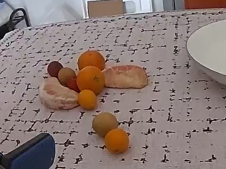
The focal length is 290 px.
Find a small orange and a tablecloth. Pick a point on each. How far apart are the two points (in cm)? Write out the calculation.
Small orange: pixel (116, 141), depth ≈ 27.7 cm
Tablecloth: pixel (195, 140), depth ≈ 28.5 cm
Gap across the image ≈ 8.0 cm
Depth gap = 28.5 − 27.7 = 0.8 cm
Distance = √(gap across the image² + depth gap²) = √(8.0² + 0.8²) = 8.0 cm
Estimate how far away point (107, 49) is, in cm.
49.7
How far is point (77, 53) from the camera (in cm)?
50.3
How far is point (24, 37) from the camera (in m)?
0.632
